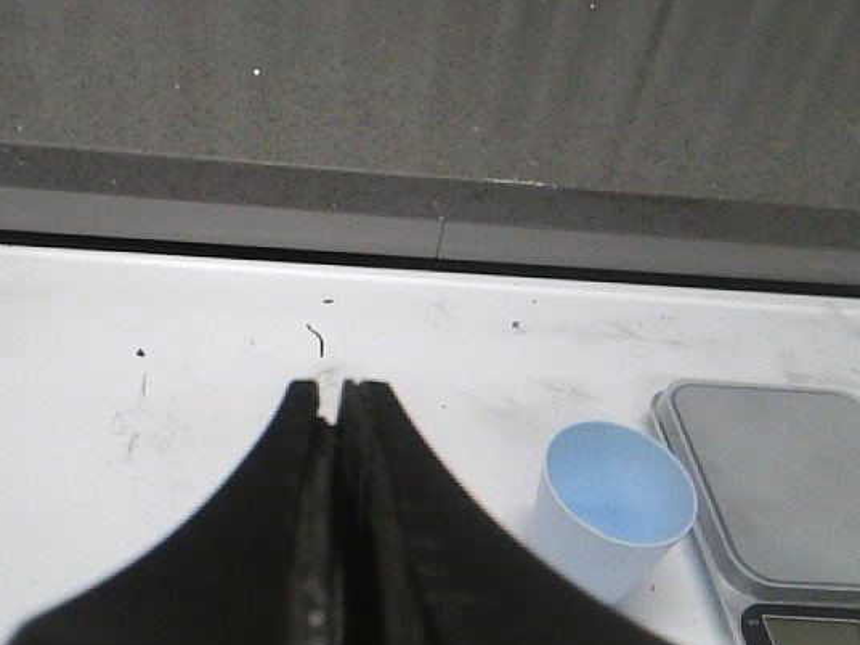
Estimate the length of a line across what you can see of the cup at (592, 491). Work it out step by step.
Real size ≈ 7.4 cm
Endpoints: (548, 452), (661, 554)
Size in the image = √((661 - 548)² + (554 - 452)²) = 152 px
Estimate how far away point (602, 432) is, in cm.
43.2
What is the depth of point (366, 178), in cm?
59.5
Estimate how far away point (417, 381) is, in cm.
55.4
